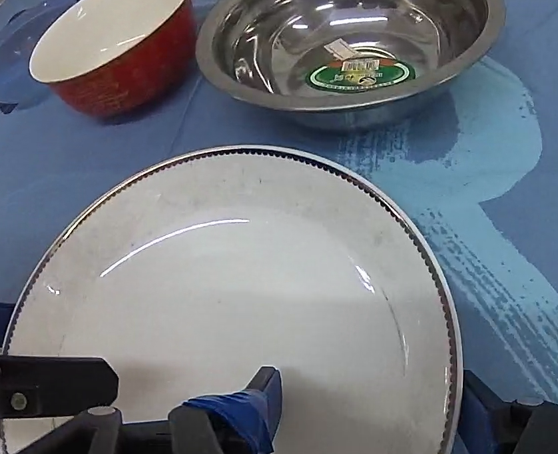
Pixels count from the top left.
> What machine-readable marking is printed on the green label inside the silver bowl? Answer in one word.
Barcode
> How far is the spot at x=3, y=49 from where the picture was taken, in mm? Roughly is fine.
346 mm
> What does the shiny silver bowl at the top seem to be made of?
It seems to be made of metal, probably stainless steel.
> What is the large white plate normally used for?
Serving food
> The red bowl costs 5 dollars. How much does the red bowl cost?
5 dollars
